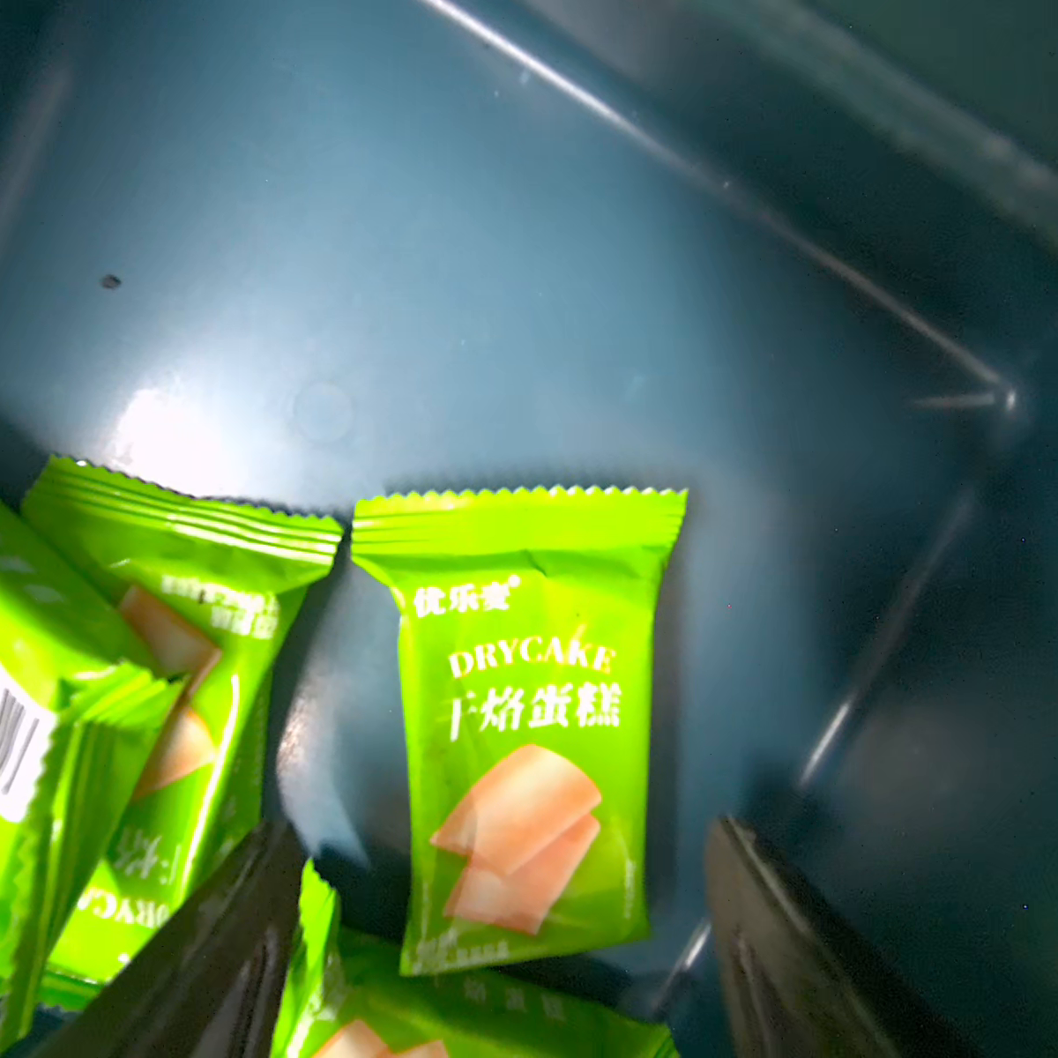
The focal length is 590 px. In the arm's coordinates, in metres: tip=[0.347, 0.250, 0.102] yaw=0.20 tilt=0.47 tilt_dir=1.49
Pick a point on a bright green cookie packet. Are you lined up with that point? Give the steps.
Bright green cookie packet: at (208, 570)
Where the gripper would land: (505, 816)
Offset right in the picture ~ -0.052 m
Offset up in the picture ~ 0.042 m
Picture right, in the arm's axes = (cos(yaw), sin(yaw)) = (cos(0.20), sin(0.20)) = (0.980, 0.199)
Picture up, in the arm's axes = (-sin(yaw), cos(yaw)) = (-0.199, 0.980)
Move = offset right * picture right + offset up * picture up = -0.052 * (0.980, 0.199) + 0.042 * (-0.199, 0.980) = (-0.059, 0.031) m
New position = tip + move = (0.347, 0.250) + (-0.059, 0.031) = (0.288, 0.281) m
Length of the move = sqrt((-0.059)**2 + 0.031**2) = 0.067 m
Lined up (within 0.02 m)? 0.067 >= 0.02, so no
